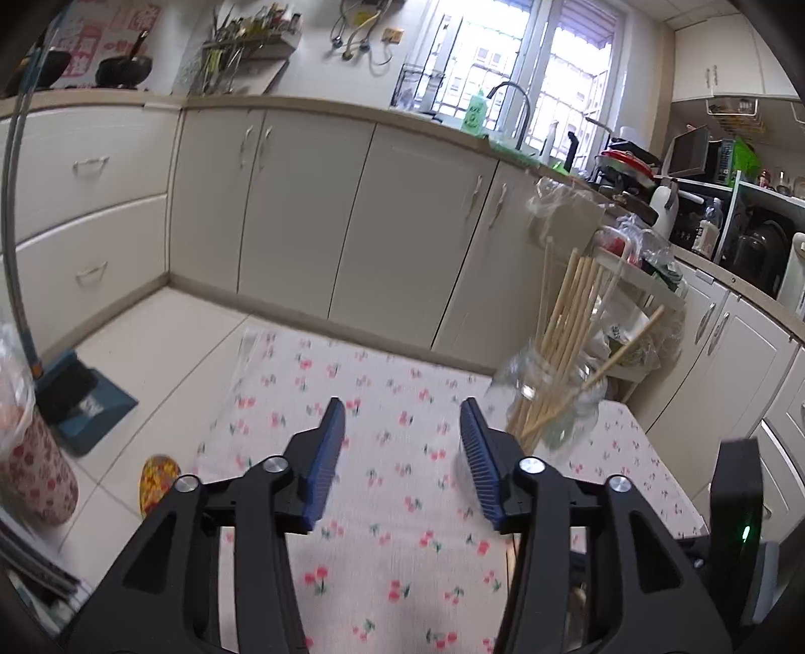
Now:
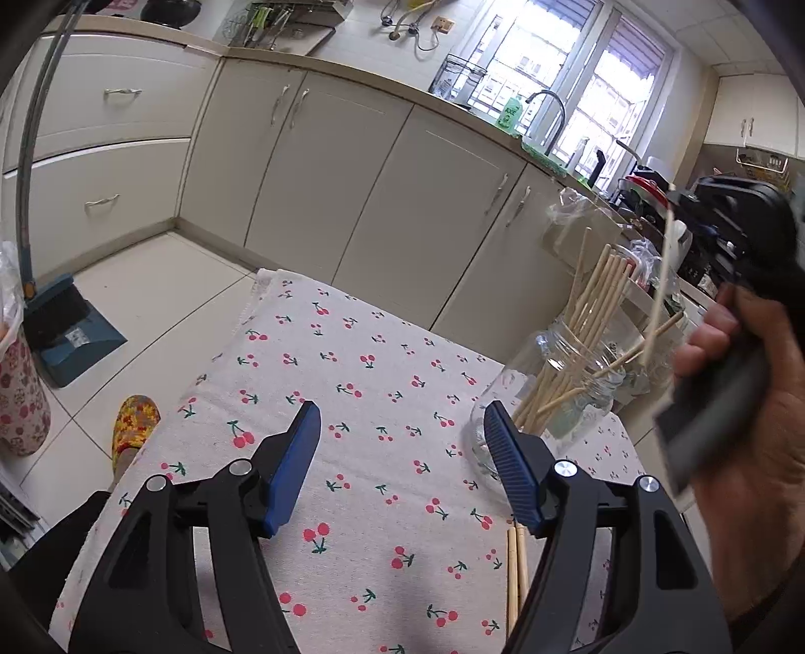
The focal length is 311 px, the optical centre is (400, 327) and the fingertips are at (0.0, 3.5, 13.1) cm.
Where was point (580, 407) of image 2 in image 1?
[570, 421]
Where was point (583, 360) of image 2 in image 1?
[563, 378]
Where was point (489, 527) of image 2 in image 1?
[486, 552]
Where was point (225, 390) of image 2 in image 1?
[221, 459]
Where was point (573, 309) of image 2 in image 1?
[545, 330]
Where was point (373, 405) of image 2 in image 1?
[361, 450]
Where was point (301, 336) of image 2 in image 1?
[286, 393]
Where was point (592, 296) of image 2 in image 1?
[566, 308]
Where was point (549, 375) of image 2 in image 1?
[526, 402]
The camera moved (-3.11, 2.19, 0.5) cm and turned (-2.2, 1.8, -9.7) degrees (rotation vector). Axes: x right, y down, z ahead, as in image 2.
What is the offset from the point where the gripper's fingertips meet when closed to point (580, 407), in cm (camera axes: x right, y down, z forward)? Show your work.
Same point in image 1: (570, 421)
Lens distortion: too large to triangulate
Estimated depth ≈ 17.0 cm
Right of the camera ≈ 11.6 cm
Down from the camera ≈ 5.1 cm
From the fingertips = (right, down, depth) - fingertips = (11.6, 5.1, 17.0) - (0.0, 3.5, 13.1) = (11.6, 1.6, 3.9) cm
Would the fingertips close on that exact spot? no
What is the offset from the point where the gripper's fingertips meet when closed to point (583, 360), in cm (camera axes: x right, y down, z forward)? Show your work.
Same point in image 1: (563, 378)
Lens distortion: too large to triangulate
Estimated depth ≈ 16.6 cm
Right of the camera ≈ 11.3 cm
Down from the camera ≈ 2.0 cm
From the fingertips = (right, down, depth) - fingertips = (11.3, 2.0, 16.6) - (0.0, 3.5, 13.1) = (11.3, -1.5, 3.5) cm
Would the fingertips close on that exact spot? no
